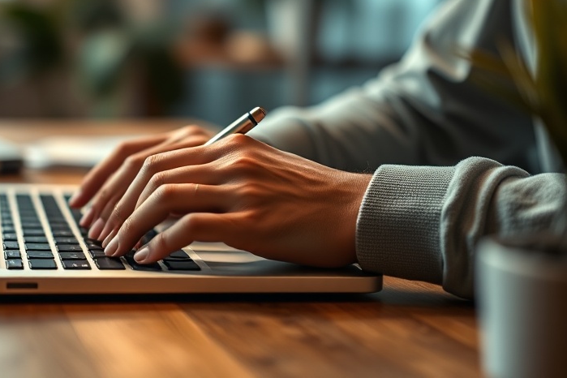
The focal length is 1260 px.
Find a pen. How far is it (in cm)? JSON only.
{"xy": [241, 124], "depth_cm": 98.0}
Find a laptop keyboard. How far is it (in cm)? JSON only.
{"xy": [65, 241], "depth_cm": 94.2}
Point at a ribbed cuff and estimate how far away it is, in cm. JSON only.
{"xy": [403, 222], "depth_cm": 86.5}
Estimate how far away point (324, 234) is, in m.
0.870
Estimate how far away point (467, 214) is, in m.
0.841
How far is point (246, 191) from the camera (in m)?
0.882
